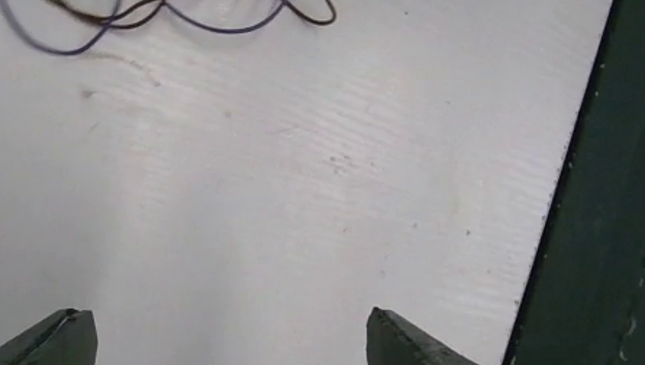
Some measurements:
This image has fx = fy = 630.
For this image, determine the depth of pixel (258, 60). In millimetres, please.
283 millimetres
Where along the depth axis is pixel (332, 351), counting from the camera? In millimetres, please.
299 millimetres
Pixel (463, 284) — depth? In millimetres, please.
320 millimetres
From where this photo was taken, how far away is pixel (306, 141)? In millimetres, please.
291 millimetres
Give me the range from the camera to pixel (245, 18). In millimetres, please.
281 millimetres
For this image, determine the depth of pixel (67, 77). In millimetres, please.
256 millimetres
